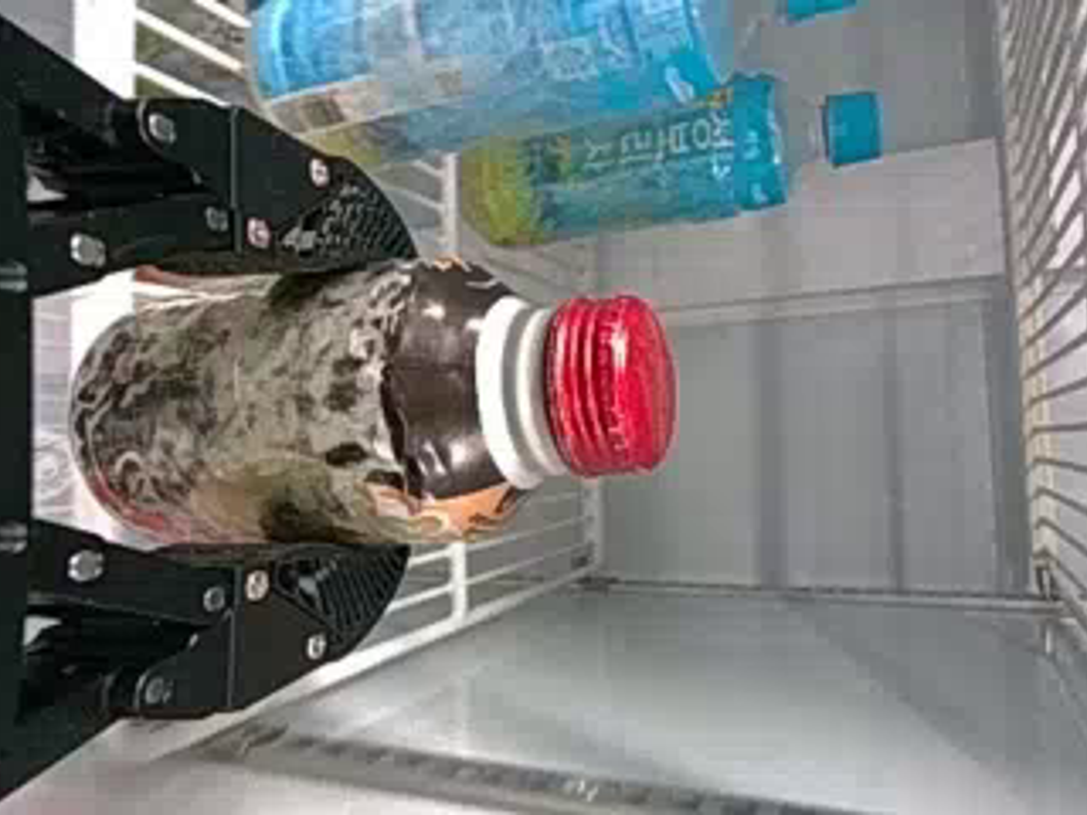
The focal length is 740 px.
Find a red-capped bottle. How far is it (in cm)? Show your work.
Location: (208, 415)
Edges: (373, 263), (373, 541)
Span in the image = 541 - 263 = 278 px
True span ≈ 5.5 cm
Distance = focal length * true span / span in the image = 740 * 5.5 / 278 = 14.6 cm
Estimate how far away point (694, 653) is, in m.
0.332
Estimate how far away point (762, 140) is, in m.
0.327
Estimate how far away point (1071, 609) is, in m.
0.355
